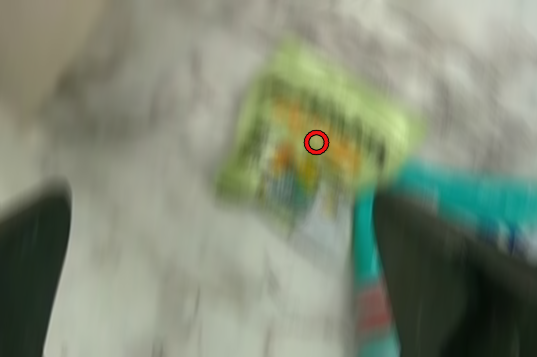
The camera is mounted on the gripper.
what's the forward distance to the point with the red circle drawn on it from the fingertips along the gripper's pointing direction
90 mm.
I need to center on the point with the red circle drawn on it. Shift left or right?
Right.
